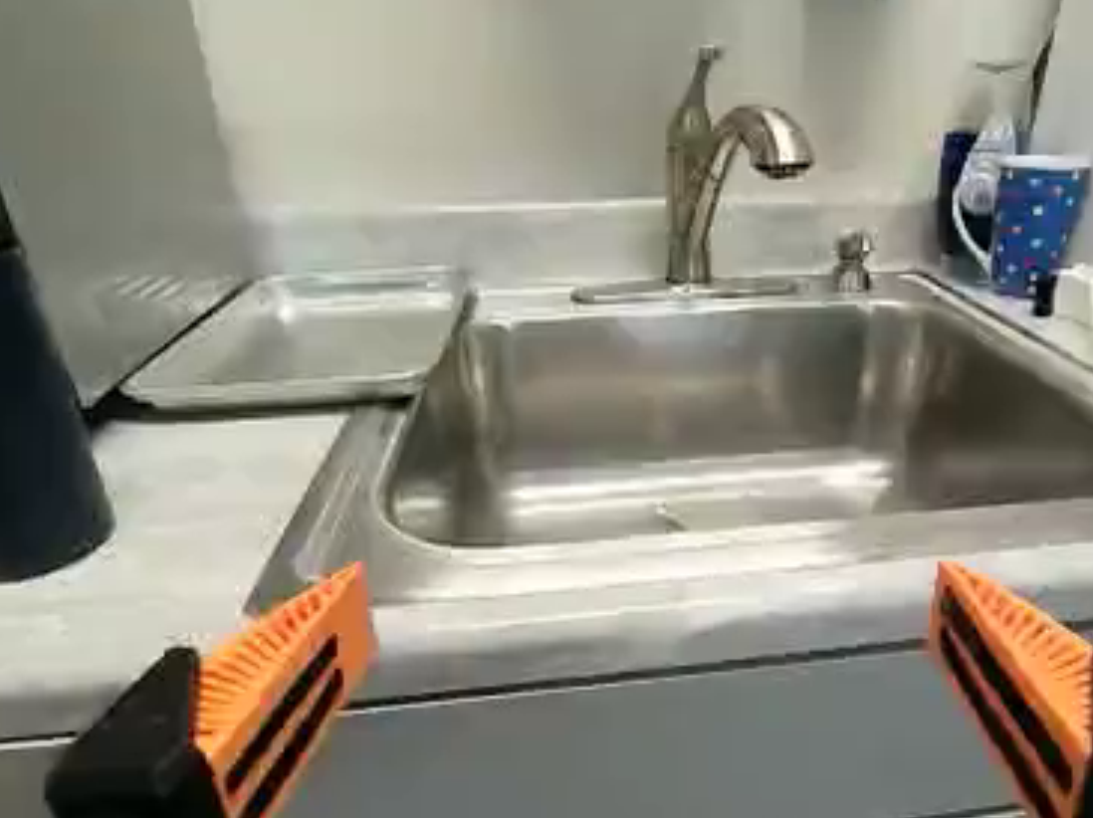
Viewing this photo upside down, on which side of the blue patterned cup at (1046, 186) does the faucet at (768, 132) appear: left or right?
Right
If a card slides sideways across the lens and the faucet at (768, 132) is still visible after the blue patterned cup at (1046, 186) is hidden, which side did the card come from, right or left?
Right
